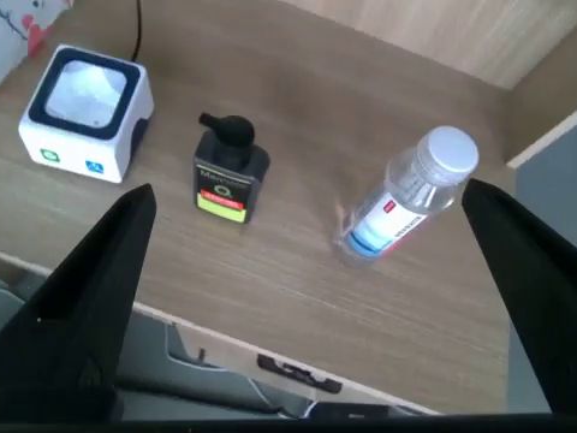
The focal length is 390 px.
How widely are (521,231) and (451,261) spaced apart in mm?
380

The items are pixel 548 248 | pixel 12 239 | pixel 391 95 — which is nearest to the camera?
pixel 548 248

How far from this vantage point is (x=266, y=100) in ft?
1.54

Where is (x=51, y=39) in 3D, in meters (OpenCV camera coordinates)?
(-0.284, -0.213, 0.458)

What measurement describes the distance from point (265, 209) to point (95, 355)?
13.69 inches

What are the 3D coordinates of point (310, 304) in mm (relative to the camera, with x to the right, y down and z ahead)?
(23, 89, 396)

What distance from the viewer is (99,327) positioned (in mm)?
82

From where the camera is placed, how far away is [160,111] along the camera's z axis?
17.47 inches

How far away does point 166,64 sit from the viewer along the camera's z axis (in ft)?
1.52

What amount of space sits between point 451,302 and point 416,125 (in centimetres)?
22.2

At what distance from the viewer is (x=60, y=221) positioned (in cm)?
38.1

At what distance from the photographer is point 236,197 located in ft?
1.22

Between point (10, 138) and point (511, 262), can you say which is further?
point (10, 138)

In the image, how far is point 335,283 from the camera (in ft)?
1.36

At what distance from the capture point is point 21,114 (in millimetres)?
421

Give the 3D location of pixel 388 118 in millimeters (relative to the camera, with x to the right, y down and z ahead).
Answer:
(127, -124, 498)

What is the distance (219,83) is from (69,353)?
44.0 cm

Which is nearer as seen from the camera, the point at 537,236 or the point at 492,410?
the point at 537,236

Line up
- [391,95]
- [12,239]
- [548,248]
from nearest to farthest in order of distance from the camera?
1. [548,248]
2. [12,239]
3. [391,95]

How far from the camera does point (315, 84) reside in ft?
1.61

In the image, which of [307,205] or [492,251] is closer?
[492,251]

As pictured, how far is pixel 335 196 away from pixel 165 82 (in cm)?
24.0

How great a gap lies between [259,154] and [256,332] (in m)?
0.17
